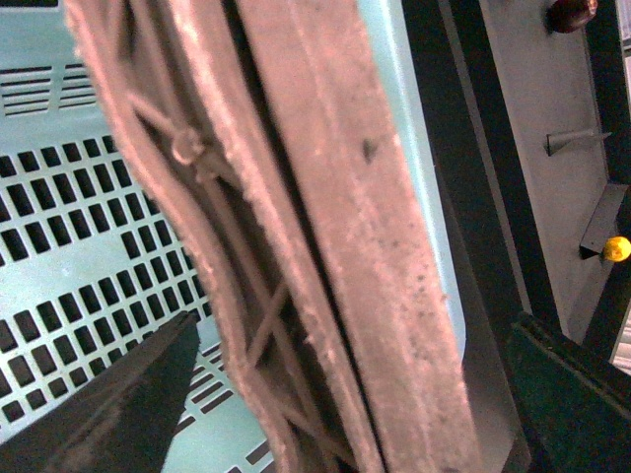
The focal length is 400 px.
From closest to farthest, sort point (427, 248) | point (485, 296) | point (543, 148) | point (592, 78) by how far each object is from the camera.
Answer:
point (427, 248)
point (485, 296)
point (543, 148)
point (592, 78)

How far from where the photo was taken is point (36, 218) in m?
0.270

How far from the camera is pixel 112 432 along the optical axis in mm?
65

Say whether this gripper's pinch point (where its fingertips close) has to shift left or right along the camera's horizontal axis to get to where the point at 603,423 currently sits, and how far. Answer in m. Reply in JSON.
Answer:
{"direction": "right", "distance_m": 0.044}

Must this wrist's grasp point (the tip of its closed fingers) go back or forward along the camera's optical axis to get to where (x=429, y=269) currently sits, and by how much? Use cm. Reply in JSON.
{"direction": "back", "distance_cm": 3.2}

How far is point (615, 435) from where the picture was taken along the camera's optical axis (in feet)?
0.226

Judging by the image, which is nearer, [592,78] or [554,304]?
[554,304]

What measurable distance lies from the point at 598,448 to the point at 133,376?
87mm

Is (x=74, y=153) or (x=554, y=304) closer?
(x=74, y=153)

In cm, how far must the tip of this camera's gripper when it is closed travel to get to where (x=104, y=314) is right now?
26.2

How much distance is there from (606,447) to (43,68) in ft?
0.894

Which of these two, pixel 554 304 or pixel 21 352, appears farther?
pixel 554 304

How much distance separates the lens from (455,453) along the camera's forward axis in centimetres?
7.3

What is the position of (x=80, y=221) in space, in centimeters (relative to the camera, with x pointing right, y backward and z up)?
(-17.2, -28.7, 1.4)

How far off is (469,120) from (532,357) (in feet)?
1.637

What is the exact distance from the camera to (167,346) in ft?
0.267

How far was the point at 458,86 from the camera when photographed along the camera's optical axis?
510 millimetres

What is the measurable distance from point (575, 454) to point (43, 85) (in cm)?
28.4

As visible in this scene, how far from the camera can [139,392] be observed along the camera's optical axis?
0.072 metres

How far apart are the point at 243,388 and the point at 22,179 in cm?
26.7

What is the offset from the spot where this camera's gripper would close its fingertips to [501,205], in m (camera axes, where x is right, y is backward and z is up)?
(0.264, -0.473, 0.073)

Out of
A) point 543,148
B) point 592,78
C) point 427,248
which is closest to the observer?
point 427,248

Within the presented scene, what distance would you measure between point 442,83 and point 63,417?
0.556 meters

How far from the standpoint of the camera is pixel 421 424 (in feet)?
0.238

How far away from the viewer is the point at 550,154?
35.00 inches

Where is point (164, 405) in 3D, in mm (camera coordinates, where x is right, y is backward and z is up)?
(-32, -82, -35)

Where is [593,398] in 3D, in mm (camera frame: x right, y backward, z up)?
(52, -73, -30)
